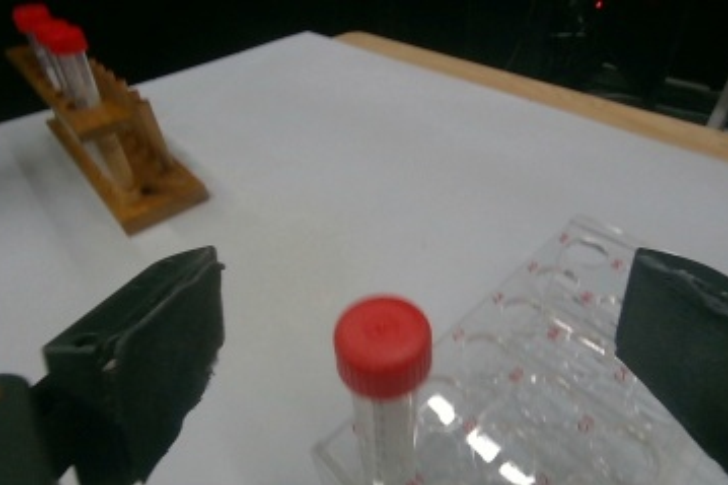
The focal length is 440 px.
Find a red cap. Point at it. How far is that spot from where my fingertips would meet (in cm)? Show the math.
Where the fingertips would meet: pixel (409, 268), depth ≈ 11.2 cm
Red cap: pixel (382, 333), depth ≈ 9.2 cm
Forward = object depth − fingertip depth = 9.2 − 11.2 = -2.0 cm
Right of the fingertips ≈ -0.7 cm
Down from the fingertips ≈ 1.2 cm
Total distance = √(forward² + right² + down²) = √((-2.0)² + (-0.7)² + 1.2²) = 2.4 cm
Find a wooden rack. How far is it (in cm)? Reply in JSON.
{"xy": [147, 187], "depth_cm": 34.7}
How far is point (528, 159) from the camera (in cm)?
37.6
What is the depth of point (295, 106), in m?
0.48
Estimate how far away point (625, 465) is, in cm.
12.5
